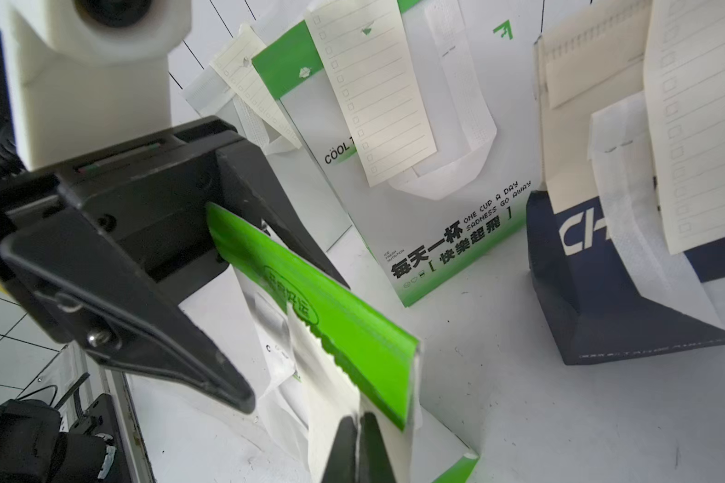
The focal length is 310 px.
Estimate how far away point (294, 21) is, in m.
0.383
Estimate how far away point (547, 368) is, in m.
0.284
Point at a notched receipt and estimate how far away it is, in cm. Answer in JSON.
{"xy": [357, 32], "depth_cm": 23.6}
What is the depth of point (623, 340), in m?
0.227
